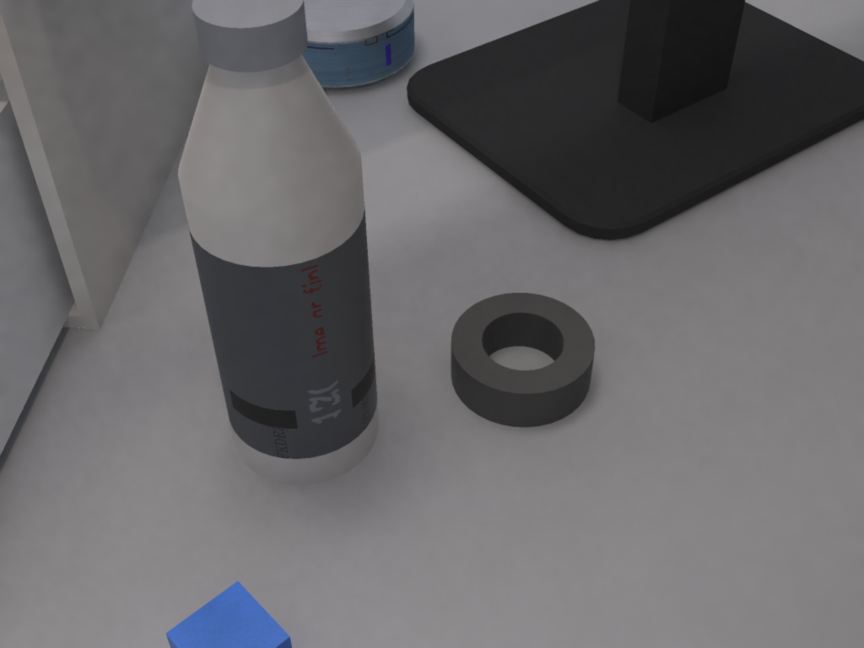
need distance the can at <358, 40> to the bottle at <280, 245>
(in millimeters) 280 millimetres.
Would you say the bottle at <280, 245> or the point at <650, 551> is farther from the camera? The point at <650, 551>.
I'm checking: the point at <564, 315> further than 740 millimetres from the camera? No.
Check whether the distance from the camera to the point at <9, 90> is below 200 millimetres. No.
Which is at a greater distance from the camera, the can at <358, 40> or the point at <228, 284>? The can at <358, 40>.
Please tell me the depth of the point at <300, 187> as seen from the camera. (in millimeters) 305 millimetres.
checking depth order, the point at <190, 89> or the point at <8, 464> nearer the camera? The point at <8, 464>.
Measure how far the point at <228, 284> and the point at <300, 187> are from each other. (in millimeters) 43 millimetres.
